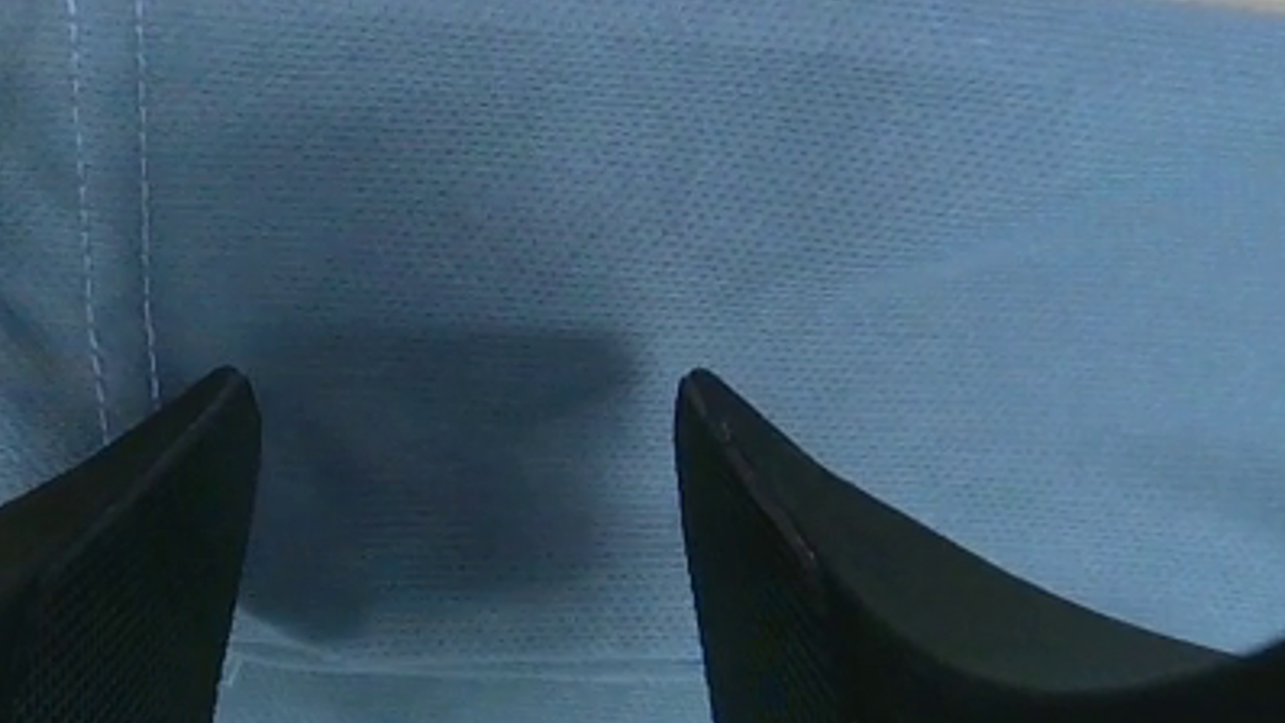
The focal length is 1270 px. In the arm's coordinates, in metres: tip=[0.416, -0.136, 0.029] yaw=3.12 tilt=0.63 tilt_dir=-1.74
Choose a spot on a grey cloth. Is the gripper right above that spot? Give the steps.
Grey cloth: at (1144, 292)
Spot straight below the gripper: (454, 381)
Error right in the picture ≈ 0.089 m
Error up in the picture ≈ 0.008 m
Picture right, in the arm's axes = (cos(yaw), sin(yaw)) = (cos(3.12), sin(3.12)) = (-1.000, 0.022)
Picture up, in the arm's axes = (-sin(yaw), cos(yaw)) = (-0.022, -1.000)
Move = error right * picture right + error up * picture up = 0.089 * (-1.000, 0.022) + 0.008 * (-0.022, -1.000) = (-0.089, -0.006) m
Target = tip + move = (0.416, -0.136) + (-0.089, -0.006) = (0.327, -0.142) m
Distance to move = sqrt((-0.089)^2 + (-0.006)^2) = 0.089 m
Lined up (within 0.02 m)? 0.089 >= 0.02, so no
